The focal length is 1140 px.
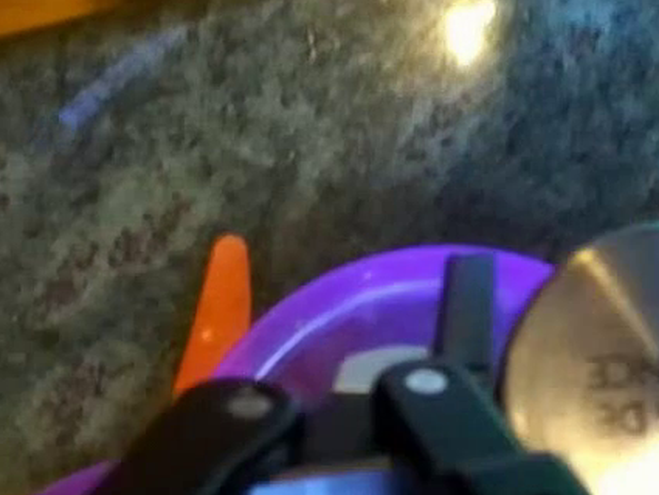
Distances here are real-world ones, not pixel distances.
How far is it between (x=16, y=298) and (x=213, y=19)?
11.8 centimetres

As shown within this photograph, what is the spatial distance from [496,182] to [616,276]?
0.835 ft

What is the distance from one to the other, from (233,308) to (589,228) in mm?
127

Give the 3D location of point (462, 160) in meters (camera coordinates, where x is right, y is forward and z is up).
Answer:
(0.047, 0.395, 0.031)

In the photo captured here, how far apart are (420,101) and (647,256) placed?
10.20 inches

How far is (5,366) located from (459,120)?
178mm

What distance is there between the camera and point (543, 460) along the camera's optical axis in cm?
10.2

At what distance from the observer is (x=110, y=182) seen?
15.79 inches

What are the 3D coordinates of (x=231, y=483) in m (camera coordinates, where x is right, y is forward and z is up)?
(-0.009, 0.108, -0.022)

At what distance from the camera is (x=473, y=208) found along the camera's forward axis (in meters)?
0.395

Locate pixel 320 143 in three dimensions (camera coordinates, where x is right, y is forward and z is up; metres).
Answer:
(-0.003, 0.398, 0.037)

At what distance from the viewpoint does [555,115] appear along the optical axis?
15.51 inches

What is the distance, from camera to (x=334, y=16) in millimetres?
399

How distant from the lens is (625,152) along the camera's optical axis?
1.287ft

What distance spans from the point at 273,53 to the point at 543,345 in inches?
10.90

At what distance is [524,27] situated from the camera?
0.396m

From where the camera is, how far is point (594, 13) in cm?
39.4

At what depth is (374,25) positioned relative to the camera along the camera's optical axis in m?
0.398
